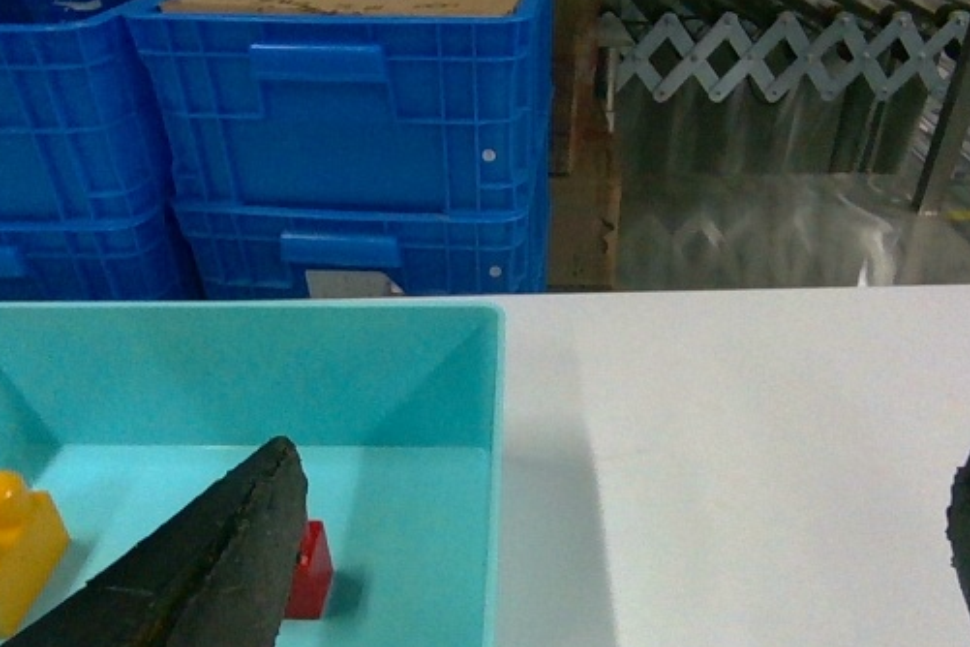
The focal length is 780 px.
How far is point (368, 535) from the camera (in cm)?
41.0
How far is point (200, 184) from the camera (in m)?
0.662
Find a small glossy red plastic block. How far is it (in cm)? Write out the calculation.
Location: (314, 568)
Edge pixels: (303, 617), (323, 527)
Apparent size = sqrt((323 - 303)^2 + (617 - 527)^2) = 92 px
True size ≈ 4.2 cm
Depth = focal length * true size / apparent size = 780 * 4.2 / 92 = 35.6 cm
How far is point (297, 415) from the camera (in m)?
0.448
